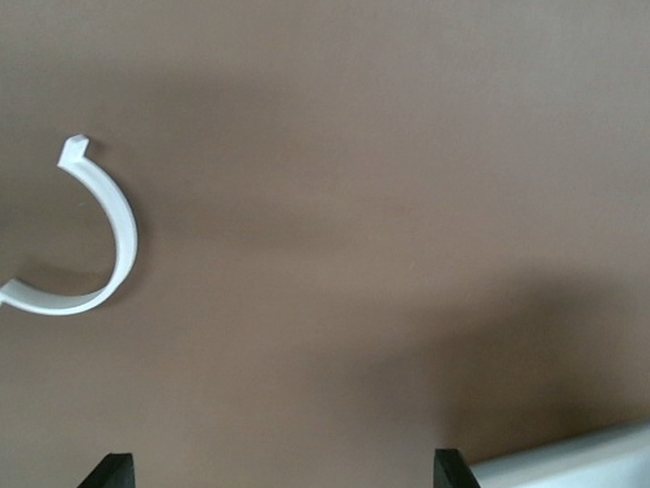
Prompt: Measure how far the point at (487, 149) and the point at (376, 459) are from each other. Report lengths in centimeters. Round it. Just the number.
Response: 35

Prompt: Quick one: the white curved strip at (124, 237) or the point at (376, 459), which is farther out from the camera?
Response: point at (376, 459)

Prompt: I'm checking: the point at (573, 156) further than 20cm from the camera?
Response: yes

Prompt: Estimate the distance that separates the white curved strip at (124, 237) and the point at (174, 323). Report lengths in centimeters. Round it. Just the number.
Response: 10

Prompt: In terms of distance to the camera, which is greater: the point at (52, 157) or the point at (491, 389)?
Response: point at (491, 389)

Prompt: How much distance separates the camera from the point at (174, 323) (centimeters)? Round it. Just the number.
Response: 50

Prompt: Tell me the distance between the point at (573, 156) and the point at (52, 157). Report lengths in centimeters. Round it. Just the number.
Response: 45

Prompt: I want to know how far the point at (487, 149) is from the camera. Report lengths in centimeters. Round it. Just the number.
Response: 43

